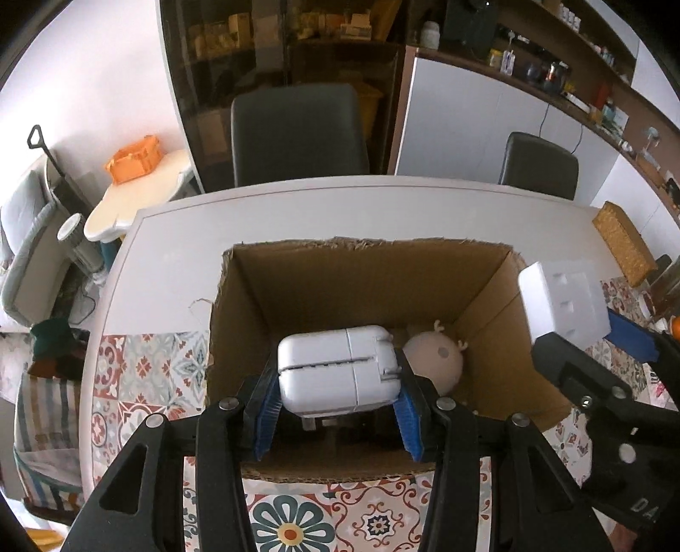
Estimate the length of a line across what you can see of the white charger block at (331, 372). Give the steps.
True size ≈ 4.2 cm
Endpoints: (278, 379), (397, 365)
Size in the image = √((397 − 278)² + (379 − 365)²) = 120 px
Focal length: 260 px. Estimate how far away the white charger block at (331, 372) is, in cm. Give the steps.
Depth = focal length × true size / size in the image = 260 × 4.2 / 120 = 9.1 cm
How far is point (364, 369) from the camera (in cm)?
8.7
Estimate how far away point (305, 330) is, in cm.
28.6
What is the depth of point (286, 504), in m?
0.20
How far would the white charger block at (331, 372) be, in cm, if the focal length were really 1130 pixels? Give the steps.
Depth = focal length × true size / size in the image = 1130 × 4.2 / 120 = 39.5 cm
